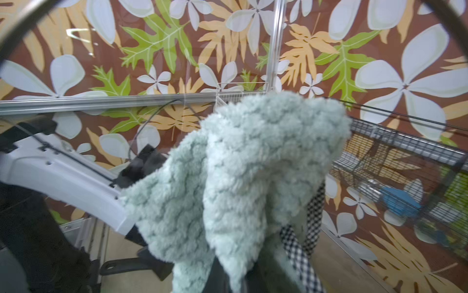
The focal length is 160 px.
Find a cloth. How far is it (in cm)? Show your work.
Position in the image: (241, 177)
Edges: (160, 258), (338, 102)
Size in pixels = sqrt((338 - 160)**2 + (258 - 102)**2) = 237 px
Real size ~ 10.0 cm
Depth = focal length * real size / size in pixels = 160 * 10.0 / 237 = 6.8 cm
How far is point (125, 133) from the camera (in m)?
0.57
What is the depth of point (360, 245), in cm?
55.2
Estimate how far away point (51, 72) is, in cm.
43.2
